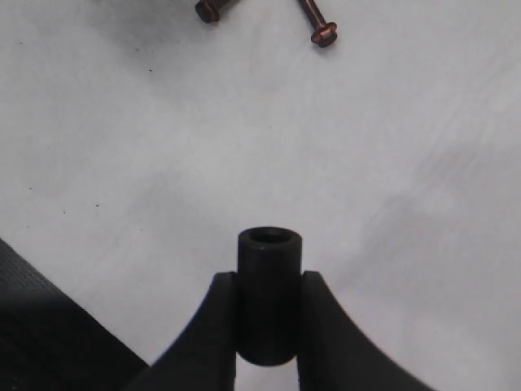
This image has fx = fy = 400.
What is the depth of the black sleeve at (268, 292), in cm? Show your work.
True span ≈ 3.8 cm
Opposite edges: (268, 227), (268, 366)
Span in the image = 366 − 227 = 139 px
Depth = focal length × true span / span in the image = 400 × 3.8 / 139 = 10.9 cm
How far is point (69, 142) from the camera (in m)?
0.294
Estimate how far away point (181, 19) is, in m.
0.301
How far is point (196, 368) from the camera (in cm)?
7.2
